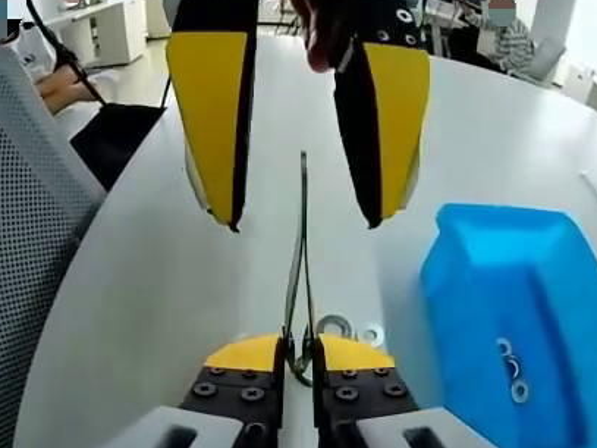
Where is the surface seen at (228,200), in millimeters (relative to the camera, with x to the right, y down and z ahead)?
(-16, -5, 69)

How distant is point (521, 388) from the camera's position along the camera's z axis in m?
0.127

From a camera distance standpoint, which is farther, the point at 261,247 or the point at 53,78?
the point at 53,78

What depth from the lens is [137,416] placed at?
0.383ft

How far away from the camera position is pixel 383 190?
7.6 centimetres

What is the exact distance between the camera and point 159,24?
10.024ft

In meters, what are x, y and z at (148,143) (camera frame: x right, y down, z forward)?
(-0.149, -0.077, 0.274)

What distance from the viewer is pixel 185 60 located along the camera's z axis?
6.3cm

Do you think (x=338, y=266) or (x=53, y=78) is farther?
(x=53, y=78)

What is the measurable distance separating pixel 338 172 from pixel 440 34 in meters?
2.235

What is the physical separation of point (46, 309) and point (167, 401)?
124mm

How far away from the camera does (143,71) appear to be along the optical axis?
2.392 meters

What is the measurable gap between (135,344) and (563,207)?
1.329ft

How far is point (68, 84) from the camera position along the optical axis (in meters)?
0.589

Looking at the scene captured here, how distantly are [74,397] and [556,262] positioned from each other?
0.317 metres

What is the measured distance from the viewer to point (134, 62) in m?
2.610

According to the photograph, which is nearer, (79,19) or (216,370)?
(216,370)

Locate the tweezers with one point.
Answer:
(301, 237)
